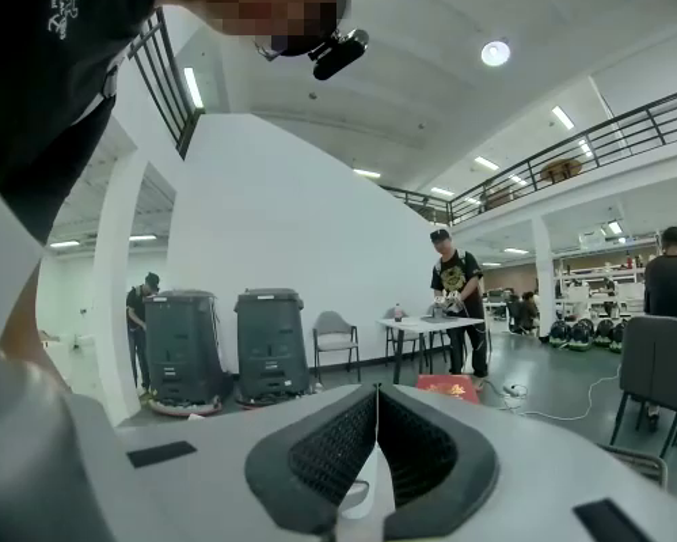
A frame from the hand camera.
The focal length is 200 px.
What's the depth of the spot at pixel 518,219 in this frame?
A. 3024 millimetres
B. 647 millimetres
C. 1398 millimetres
A.
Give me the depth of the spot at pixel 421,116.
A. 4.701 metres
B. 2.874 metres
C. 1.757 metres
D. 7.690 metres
A.
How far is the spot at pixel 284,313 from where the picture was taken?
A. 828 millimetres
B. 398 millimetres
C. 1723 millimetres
C.
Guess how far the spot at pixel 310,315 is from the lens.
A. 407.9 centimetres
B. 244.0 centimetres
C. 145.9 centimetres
B.
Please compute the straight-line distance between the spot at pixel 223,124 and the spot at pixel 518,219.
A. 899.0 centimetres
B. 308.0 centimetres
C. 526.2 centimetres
C.
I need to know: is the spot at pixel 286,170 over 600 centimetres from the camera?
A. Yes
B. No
B.
